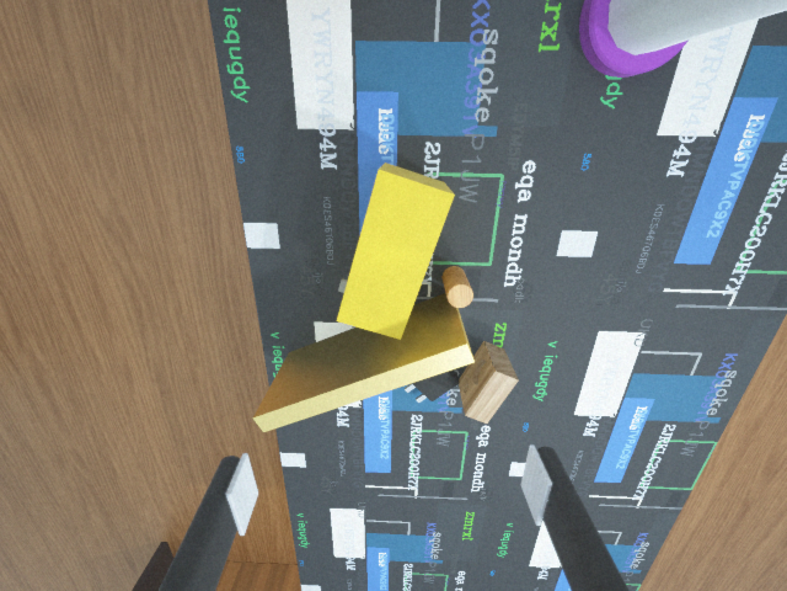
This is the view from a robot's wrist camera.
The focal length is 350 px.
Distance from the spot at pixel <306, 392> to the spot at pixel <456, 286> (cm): 17.9
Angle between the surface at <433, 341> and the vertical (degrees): 0
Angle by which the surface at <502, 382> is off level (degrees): 1
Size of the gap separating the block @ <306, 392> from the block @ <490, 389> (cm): 5.9
